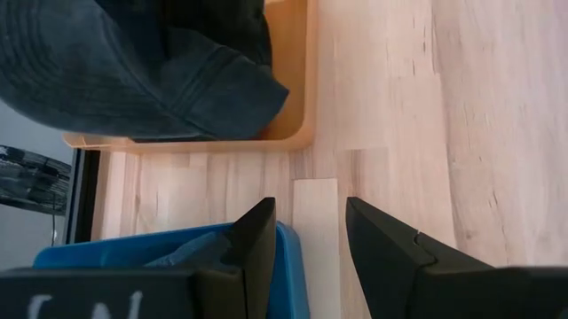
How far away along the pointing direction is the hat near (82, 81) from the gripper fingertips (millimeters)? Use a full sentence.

The forward offset of the hat near (82, 81) from the gripper's fingertips along the gripper's pointing direction is 79 millimeters.

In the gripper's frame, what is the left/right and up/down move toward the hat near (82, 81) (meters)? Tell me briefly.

It's 0.132 meters left and 0.043 meters up.

